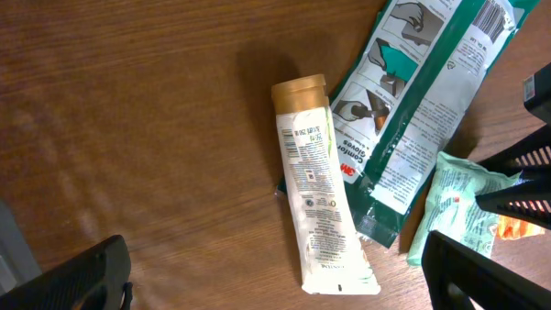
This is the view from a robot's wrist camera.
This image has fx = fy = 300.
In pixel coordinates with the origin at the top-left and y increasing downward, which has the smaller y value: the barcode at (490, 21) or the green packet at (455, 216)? The barcode
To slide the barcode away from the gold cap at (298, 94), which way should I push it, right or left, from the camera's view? Right
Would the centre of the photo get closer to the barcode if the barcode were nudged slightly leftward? Yes
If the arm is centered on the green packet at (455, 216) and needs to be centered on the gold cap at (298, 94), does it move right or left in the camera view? Left
